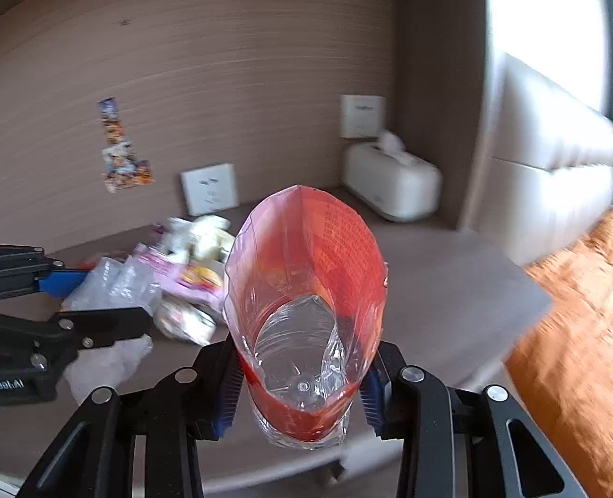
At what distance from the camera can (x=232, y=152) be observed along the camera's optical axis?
463 millimetres

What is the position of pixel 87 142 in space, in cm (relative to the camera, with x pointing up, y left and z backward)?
(17.5, 35.6, -35.0)

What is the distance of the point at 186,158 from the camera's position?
1.440ft

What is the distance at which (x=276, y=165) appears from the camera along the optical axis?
505 mm

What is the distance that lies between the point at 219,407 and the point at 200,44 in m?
0.469

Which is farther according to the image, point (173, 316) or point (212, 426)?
point (173, 316)

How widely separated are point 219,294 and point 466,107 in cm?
41.8

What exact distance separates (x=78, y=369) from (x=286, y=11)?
0.518m

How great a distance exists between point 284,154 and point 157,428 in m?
0.495

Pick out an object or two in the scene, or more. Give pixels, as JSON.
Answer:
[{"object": "orange snack bag", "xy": [307, 298]}]

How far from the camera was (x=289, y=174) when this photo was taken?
0.525 metres

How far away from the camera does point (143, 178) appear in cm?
42.6

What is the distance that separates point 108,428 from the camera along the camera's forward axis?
4.9 cm

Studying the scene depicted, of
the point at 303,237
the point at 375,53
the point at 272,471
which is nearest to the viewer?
the point at 303,237

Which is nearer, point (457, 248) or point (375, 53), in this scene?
point (457, 248)

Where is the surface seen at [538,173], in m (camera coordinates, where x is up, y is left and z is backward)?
(0.182, -0.562, -0.519)

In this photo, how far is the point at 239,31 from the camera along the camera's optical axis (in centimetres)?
34.9

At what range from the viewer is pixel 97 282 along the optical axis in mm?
127
